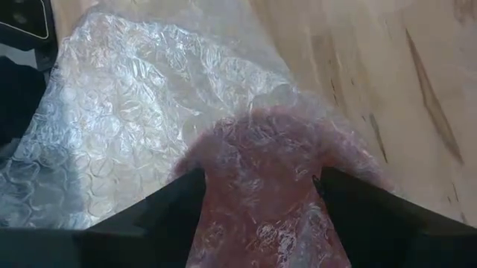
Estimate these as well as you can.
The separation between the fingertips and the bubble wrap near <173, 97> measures 11.6 cm.
